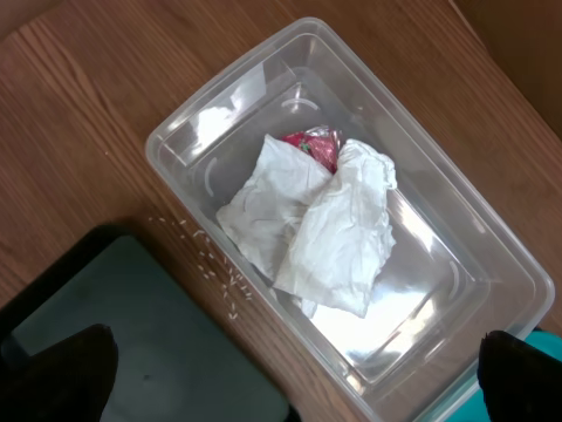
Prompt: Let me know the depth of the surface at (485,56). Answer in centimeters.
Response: ~43 centimeters.

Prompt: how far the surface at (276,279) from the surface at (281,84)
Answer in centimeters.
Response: ~20 centimeters.

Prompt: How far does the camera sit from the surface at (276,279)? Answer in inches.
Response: ~13 inches.

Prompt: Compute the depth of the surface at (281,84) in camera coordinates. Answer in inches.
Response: ~15 inches.

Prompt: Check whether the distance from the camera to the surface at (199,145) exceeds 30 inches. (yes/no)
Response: No.

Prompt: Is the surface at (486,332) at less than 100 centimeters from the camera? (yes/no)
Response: Yes.

